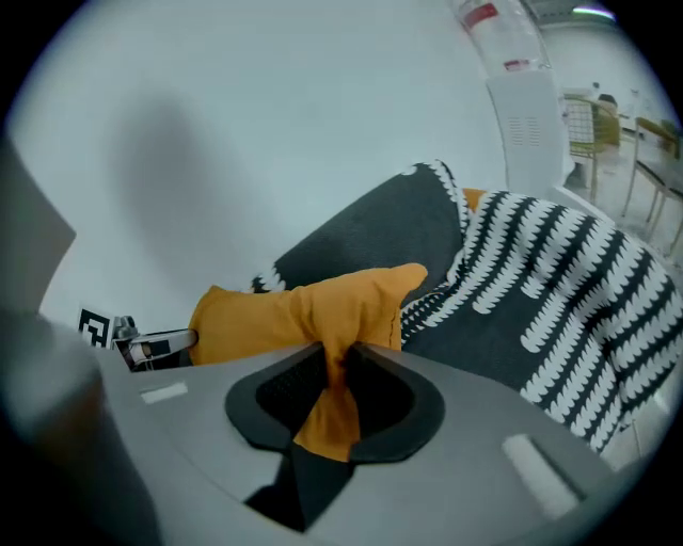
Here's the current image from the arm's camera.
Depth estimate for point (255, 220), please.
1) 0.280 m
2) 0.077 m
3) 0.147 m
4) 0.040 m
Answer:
1) 0.280 m
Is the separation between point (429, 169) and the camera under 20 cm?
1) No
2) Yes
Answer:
1) No
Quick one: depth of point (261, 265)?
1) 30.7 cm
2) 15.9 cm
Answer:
1) 30.7 cm
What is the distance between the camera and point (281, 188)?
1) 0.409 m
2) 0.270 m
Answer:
2) 0.270 m
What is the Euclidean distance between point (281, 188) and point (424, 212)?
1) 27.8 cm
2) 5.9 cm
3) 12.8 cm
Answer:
1) 27.8 cm
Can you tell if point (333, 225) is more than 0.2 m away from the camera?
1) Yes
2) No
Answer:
1) Yes
